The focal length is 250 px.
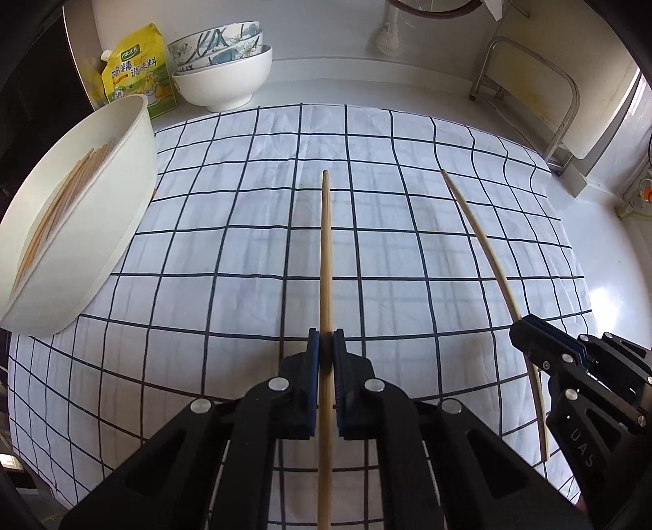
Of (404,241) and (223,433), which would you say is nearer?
(223,433)

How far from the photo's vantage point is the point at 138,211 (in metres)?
0.152

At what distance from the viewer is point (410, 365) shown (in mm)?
130

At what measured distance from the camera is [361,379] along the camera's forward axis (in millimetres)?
83

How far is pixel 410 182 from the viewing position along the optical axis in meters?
0.193

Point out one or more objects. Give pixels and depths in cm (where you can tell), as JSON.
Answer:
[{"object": "checked cloth", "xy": [245, 245], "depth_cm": 15.8}, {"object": "large white basin", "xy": [135, 135], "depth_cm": 11.7}, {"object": "yellow pouch", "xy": [137, 69]}]

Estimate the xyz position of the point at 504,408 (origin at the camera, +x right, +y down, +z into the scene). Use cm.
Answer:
(11.1, 8.3, 10.8)

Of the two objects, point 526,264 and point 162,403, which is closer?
point 162,403

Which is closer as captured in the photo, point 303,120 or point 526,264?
point 526,264

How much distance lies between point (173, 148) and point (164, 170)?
0.034 meters

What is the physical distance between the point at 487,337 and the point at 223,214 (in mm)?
203

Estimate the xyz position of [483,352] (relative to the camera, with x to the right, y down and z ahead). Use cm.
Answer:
(9.9, 4.9, 13.0)

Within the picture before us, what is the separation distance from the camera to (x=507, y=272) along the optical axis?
156 mm

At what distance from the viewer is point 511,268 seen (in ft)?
0.518

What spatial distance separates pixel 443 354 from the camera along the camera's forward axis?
0.131 m

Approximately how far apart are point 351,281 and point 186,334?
0.106 m

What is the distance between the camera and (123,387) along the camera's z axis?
11.0 cm

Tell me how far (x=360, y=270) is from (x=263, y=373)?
0.276ft
